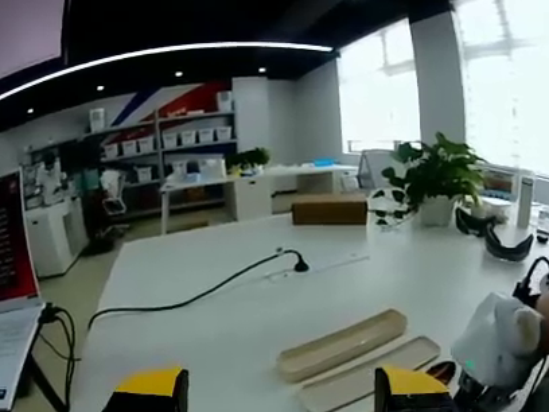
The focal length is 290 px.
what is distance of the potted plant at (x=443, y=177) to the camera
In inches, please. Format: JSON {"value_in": 37.4}
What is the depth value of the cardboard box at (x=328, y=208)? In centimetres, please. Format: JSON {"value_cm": 111.2}
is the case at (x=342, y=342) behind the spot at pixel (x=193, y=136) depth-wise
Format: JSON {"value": false}
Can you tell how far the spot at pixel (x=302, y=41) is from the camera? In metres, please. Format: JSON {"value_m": 4.532}
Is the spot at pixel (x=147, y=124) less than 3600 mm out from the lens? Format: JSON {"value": false}
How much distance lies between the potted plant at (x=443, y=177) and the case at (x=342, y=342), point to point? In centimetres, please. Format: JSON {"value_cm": 83.6}
